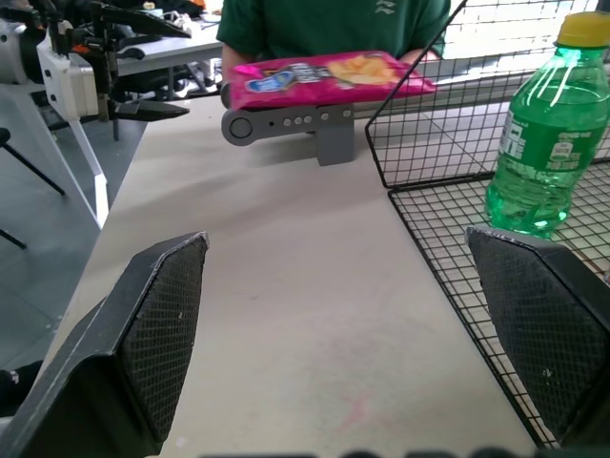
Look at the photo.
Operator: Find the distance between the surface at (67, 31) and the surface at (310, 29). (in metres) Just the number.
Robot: 0.608
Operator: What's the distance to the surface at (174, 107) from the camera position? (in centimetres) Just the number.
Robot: 46.9
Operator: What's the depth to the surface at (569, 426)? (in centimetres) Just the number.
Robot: 6.5
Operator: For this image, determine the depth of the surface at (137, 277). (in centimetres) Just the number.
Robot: 7.1
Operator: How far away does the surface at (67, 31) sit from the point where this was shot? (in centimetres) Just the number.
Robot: 30.9
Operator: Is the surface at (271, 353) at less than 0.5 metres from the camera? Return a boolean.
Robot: True
